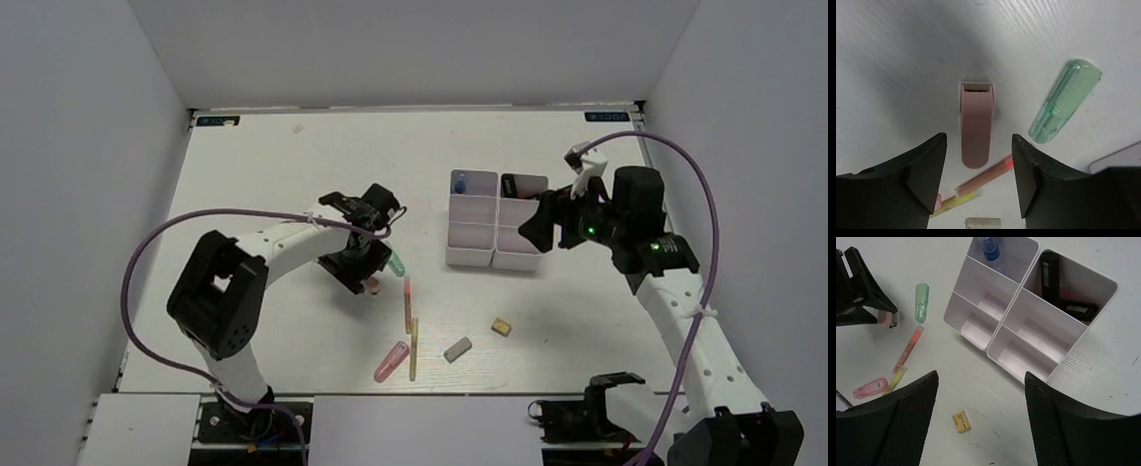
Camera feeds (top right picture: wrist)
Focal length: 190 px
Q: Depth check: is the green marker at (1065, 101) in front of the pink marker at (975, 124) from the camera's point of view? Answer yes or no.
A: no
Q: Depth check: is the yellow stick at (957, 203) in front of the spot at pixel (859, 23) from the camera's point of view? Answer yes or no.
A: no
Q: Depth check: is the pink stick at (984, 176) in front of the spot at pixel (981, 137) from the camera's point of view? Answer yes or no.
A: no
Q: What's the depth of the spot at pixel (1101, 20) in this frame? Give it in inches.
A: approximately 5.1 inches
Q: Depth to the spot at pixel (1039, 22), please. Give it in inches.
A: approximately 5.0 inches
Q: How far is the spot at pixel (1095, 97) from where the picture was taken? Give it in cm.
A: approximately 17.0 centimetres
